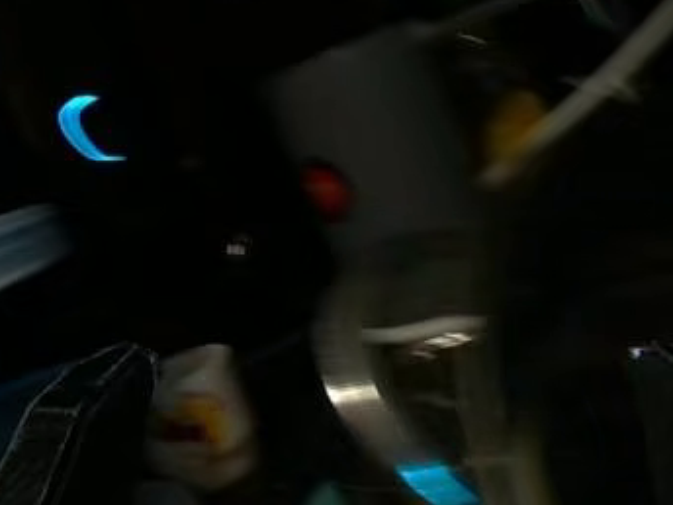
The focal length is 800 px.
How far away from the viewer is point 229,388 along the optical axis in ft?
1.791

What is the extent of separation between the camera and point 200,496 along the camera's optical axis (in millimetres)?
532

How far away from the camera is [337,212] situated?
0.559 metres

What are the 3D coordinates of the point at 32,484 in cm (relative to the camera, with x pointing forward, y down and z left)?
(7.5, 2.2, 2.9)

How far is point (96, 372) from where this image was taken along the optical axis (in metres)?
0.096

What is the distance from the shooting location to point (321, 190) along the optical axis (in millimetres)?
559

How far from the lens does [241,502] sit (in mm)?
502

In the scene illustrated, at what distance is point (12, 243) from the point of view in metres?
0.397

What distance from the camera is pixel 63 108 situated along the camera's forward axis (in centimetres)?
61.6

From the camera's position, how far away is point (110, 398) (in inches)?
3.52
